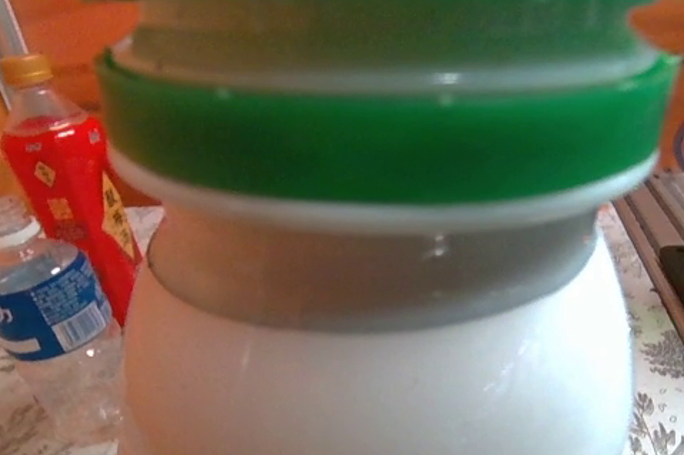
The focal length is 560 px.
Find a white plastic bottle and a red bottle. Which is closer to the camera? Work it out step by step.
White plastic bottle: at (40, 295), depth ≈ 30.5 cm
Red bottle: at (53, 144), depth ≈ 38.6 cm
Compare the depths: 30.5 < 38.6
Closer to the camera: white plastic bottle
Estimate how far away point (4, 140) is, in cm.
38.9
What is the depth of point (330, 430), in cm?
5.3
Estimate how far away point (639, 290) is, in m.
0.445
